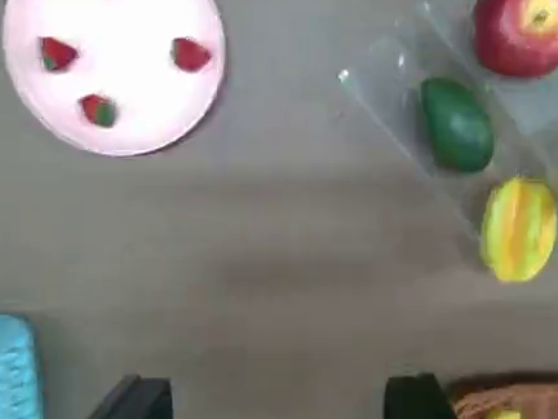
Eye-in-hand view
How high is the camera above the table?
0.527 meters
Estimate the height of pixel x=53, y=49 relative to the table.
0.023 meters
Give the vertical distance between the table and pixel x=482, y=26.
0.145 meters
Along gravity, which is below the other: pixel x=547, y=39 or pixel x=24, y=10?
Pixel x=24, y=10
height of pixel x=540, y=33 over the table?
0.162 meters
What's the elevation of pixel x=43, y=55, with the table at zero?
0.020 meters
